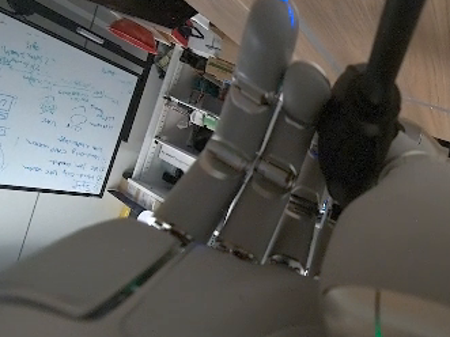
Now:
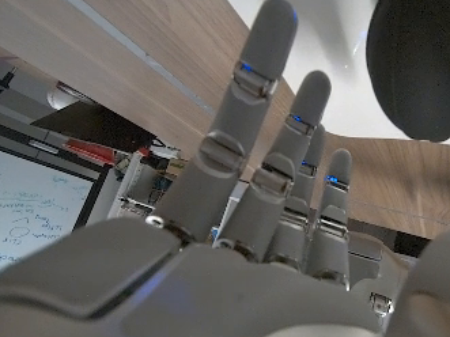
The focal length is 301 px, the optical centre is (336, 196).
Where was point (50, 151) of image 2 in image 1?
[97, 41]
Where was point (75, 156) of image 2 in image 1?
[119, 48]
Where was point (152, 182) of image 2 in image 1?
[193, 82]
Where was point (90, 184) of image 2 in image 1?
[135, 78]
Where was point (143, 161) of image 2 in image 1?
[182, 58]
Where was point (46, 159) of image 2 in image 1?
[94, 49]
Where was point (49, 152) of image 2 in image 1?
[96, 42]
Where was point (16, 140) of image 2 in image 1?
[65, 26]
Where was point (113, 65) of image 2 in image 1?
out of view
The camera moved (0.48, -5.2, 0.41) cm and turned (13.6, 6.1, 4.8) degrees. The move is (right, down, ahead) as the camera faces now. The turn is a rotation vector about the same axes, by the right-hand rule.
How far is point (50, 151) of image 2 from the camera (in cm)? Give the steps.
Same point in image 1: (97, 41)
Lens distortion: small, but non-square pixels can throw off triangulation
Depth: about 160.2 cm
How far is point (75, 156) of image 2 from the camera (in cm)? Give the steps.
Same point in image 1: (119, 48)
Lens distortion: small, but non-square pixels can throw off triangulation
Depth: about 170.2 cm
